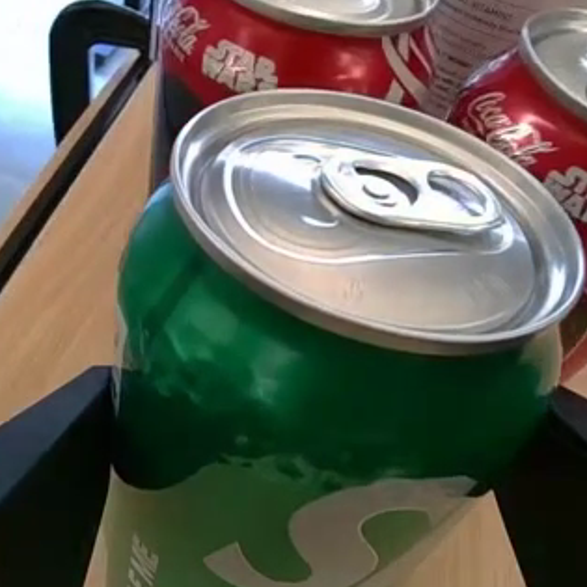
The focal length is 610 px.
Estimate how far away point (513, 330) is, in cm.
6.9
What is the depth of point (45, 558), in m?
0.071
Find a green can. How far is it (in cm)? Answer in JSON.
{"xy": [340, 392], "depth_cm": 6.7}
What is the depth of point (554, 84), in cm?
11.3
